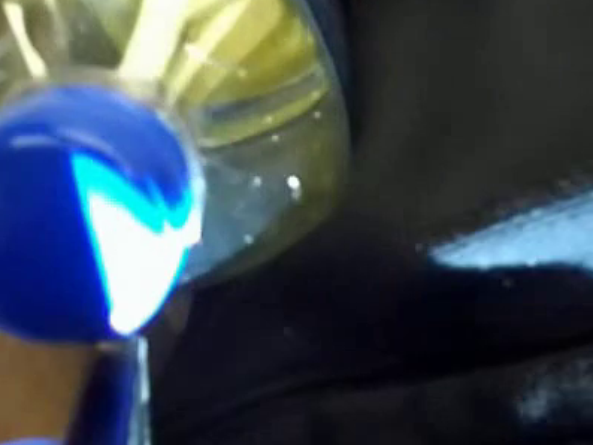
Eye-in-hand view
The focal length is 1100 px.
Euclidean distance the spot at pixel column 421, row 389 to the blue cap near column 66, row 214: 6.4 cm
the blue cap near column 66, row 214 camera distance: 12.7 cm
distance from camera to the spot at pixel column 459, row 408: 16.1 cm
the spot at pixel column 421, row 389 depth: 16.4 cm
